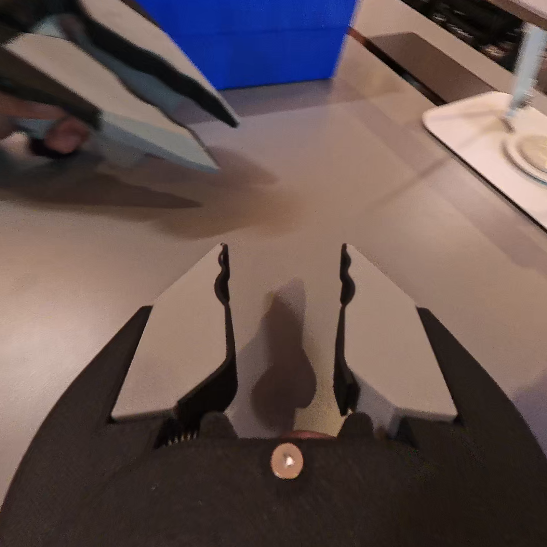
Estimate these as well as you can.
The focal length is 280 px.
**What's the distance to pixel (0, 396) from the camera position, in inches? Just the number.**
5.9

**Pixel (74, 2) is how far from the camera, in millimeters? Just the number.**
157

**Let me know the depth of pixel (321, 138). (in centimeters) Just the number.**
27.1

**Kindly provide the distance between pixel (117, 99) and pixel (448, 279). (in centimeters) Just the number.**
23.9

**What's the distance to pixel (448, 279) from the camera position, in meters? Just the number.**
0.201

